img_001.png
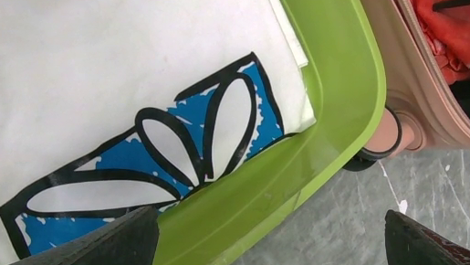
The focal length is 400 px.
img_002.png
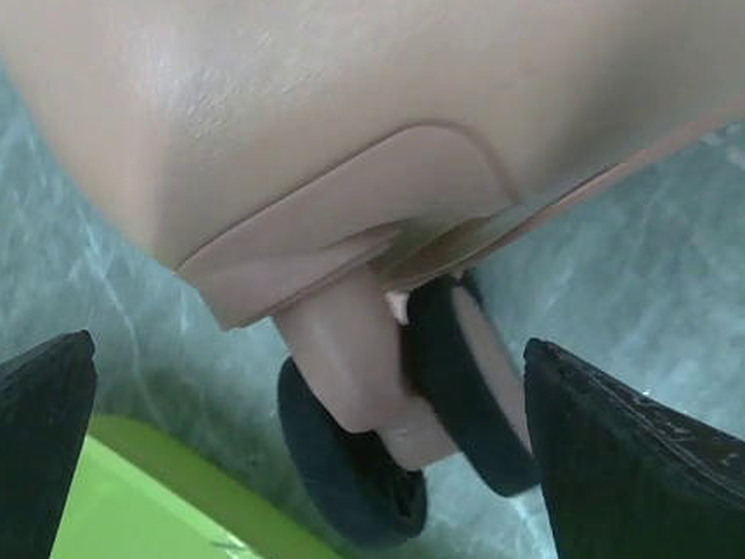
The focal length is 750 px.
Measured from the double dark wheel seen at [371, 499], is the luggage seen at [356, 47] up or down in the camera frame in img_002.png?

up

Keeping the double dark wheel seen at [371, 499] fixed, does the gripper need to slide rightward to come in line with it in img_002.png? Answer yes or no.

yes

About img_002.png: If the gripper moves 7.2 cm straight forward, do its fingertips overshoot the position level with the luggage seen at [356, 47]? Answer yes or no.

yes

